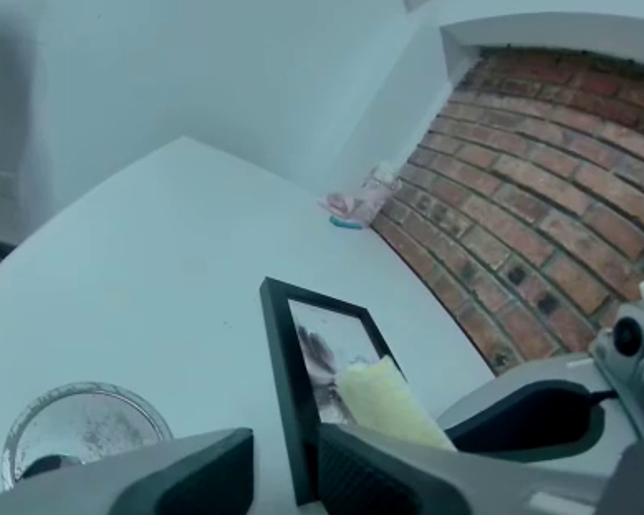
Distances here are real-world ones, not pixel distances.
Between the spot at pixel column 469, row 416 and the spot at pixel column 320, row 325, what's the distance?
about 115 millimeters

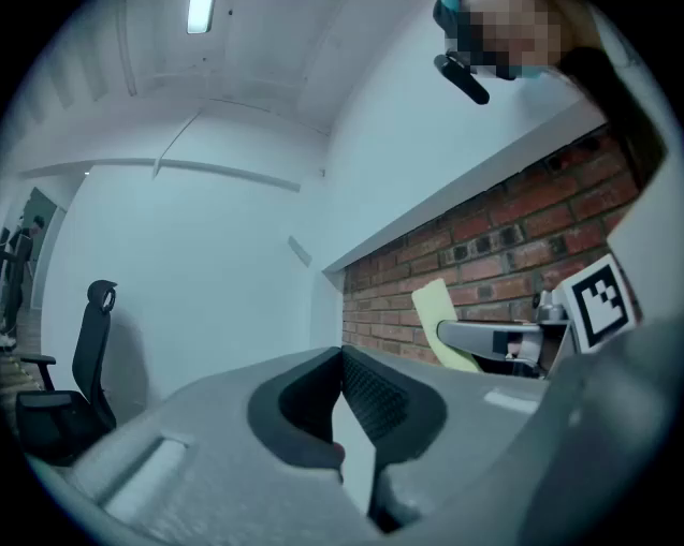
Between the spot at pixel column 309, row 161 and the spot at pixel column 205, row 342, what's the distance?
about 1641 millimeters

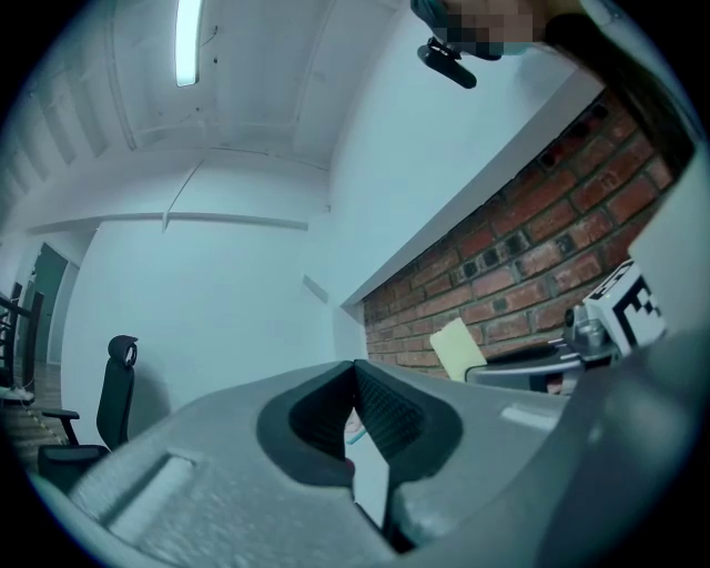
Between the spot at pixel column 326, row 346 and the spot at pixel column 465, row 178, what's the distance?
about 1058 millimeters

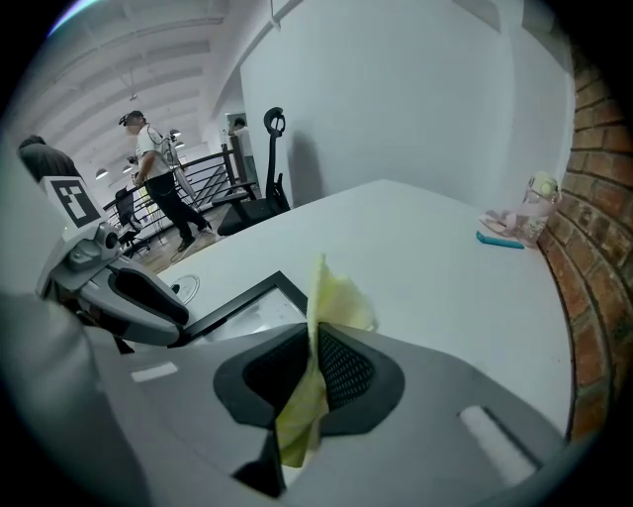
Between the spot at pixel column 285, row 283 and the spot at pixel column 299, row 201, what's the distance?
about 1338 millimeters

